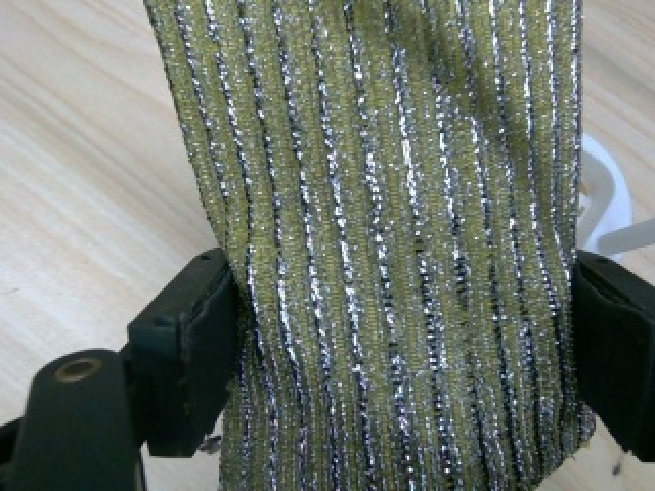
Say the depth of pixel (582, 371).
0.08 m

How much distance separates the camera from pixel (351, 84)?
0.07 m

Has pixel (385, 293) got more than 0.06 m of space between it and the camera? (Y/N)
Y

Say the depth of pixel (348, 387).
0.08 m

